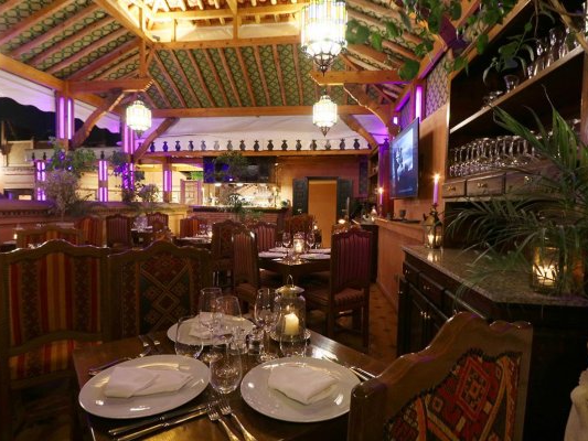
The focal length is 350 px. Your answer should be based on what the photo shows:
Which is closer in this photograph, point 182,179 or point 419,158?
point 419,158

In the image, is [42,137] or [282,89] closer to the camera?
[282,89]

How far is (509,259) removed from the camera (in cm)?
96

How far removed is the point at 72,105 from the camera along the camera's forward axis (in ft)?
23.7

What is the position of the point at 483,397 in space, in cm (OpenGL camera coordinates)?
(34, -32, -63)

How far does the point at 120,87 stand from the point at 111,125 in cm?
273

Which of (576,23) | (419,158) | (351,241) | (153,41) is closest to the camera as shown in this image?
(576,23)

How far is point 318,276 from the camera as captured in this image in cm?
352

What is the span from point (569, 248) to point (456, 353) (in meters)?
0.60

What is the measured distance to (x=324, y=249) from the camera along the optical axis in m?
3.85

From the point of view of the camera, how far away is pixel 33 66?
638 cm

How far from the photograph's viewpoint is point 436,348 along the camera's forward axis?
571 millimetres

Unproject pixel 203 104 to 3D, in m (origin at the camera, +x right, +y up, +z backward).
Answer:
(-2.41, 3.11, -9.51)

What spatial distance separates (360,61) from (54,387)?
7.08m

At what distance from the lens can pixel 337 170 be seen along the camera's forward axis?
10.3m

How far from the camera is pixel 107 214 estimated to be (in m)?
6.19

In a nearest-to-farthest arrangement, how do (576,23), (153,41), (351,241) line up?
(576,23), (351,241), (153,41)

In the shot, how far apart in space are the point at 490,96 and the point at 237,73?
7350mm

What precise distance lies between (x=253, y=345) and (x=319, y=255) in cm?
220

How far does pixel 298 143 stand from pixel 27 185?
26.8 ft

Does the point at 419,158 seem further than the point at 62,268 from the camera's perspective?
Yes

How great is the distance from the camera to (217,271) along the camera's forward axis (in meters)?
4.60

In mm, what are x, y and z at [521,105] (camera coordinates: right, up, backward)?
(1310, 665, -2026)
